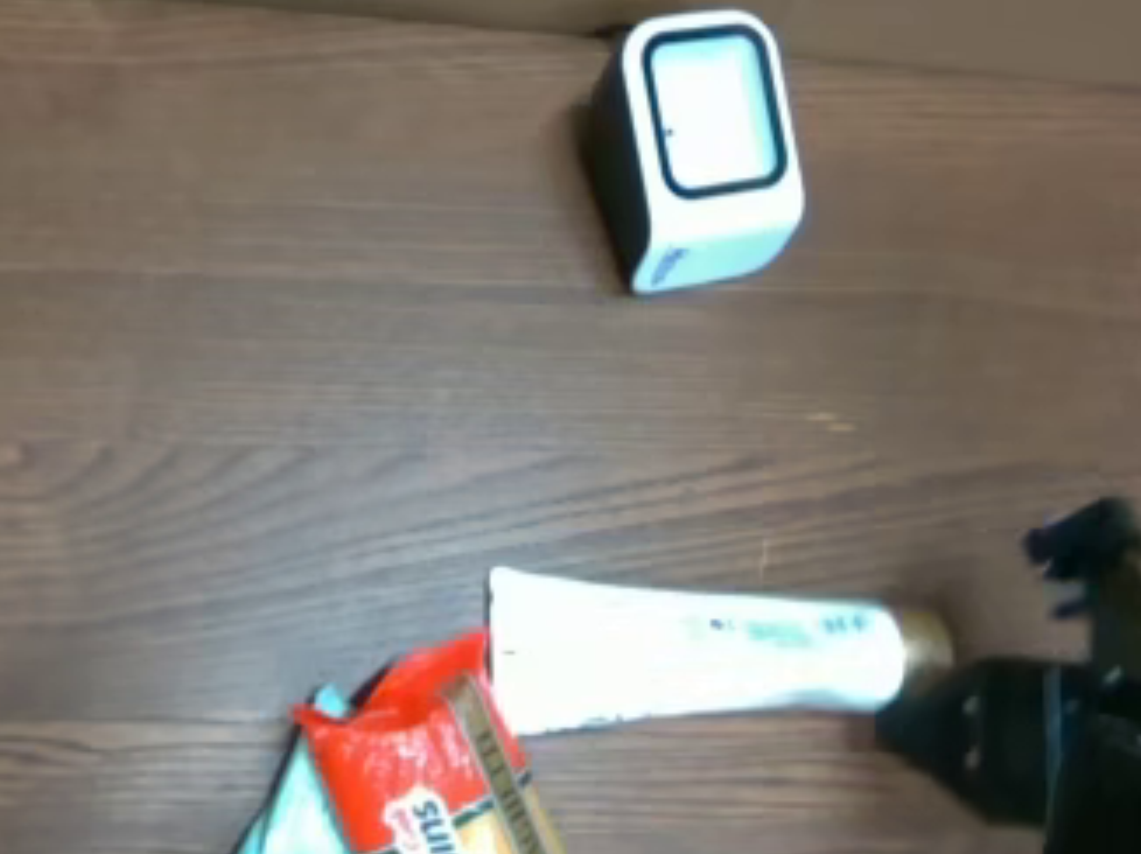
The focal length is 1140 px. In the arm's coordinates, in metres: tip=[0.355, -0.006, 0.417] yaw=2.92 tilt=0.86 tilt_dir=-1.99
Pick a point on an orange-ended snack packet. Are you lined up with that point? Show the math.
Orange-ended snack packet: pixel (421, 764)
Where the gripper would land if lowered straight down: (207, 821)
Error right in the image ~ 0.081 m
Error up in the image ~ 0.022 m
Image right, in the arm's axes = (cos(yaw), sin(yaw)) = (cos(2.92), sin(2.92)) = (-0.976, 0.220)
Image up, in the arm's axes = (-sin(yaw), cos(yaw)) = (-0.220, -0.976)
Move = error right * image right + error up * image up = 0.081 * (-0.976, 0.220) + 0.022 * (-0.220, -0.976) = (-0.084, -0.004) m
Target = tip + move = (0.355, -0.006) + (-0.084, -0.004) = (0.271, -0.010) m
Length of the move = sqrt((-0.084)**2 + (-0.004)**2) = 0.084 m
Lined up (within 0.02 m)? 0.084 >= 0.02, so no
